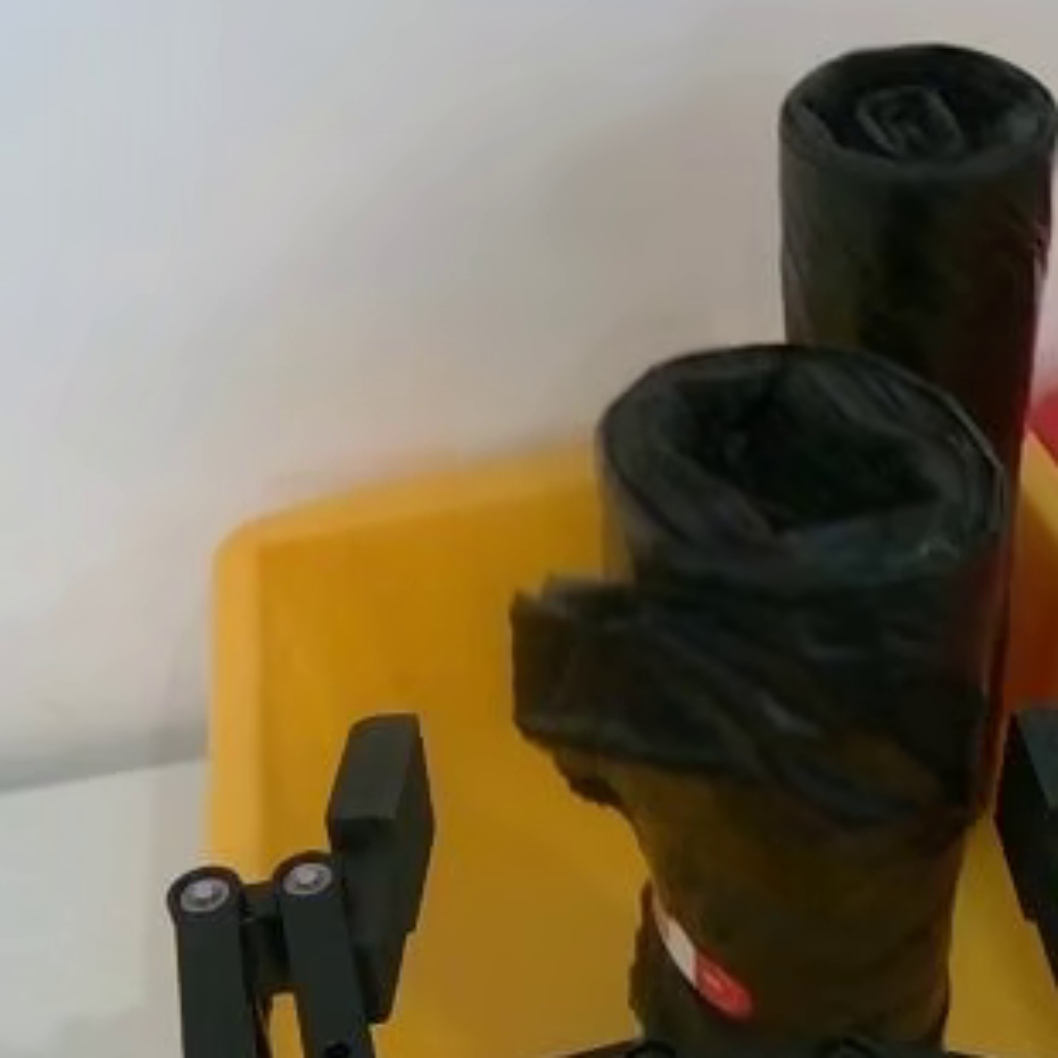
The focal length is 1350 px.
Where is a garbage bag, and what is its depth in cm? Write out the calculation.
Position in the image: (916, 148)
Edge pixels: (781, 242), (1047, 265)
Size in pixels = √((1047 - 781)² + (265 - 242)²) = 267 px
Actual size ≈ 4.4 cm
Distance = focal length × actual size / size in pixels = 1350 × 4.4 / 267 = 22.2 cm
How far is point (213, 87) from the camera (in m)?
0.271
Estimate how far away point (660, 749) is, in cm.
14.8
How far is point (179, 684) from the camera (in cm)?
37.7
